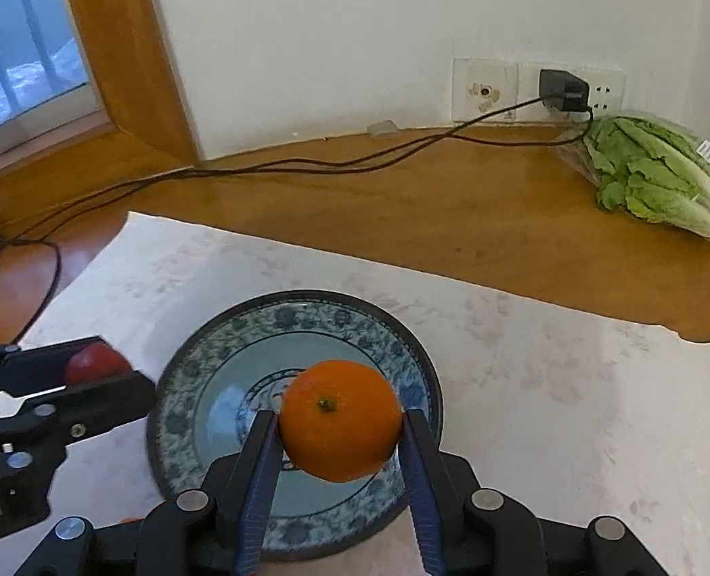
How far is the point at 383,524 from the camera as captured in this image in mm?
176

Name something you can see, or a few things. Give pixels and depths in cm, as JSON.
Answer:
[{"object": "lettuce bag", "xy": [667, 179], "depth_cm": 33.3}]

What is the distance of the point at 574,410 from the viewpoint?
225 mm

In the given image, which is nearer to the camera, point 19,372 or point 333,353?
point 19,372

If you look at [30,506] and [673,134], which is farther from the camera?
[673,134]

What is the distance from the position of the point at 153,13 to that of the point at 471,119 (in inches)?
16.13

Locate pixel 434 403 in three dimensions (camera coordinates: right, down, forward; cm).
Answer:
(4.4, 6.4, 22.1)

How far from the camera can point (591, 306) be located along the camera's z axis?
29.0cm

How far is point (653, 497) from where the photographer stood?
0.174m

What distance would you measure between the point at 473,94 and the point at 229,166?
0.319 metres

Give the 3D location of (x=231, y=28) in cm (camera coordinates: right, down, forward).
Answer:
(-13.6, -29.6, 38.9)

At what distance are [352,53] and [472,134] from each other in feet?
0.585

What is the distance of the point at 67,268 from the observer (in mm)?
381

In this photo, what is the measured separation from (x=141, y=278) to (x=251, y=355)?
15.5cm

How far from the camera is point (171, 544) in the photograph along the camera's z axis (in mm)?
59

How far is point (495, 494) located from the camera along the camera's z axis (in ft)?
0.248

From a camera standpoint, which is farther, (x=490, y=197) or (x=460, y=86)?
(x=460, y=86)

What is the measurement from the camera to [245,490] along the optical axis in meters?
0.079
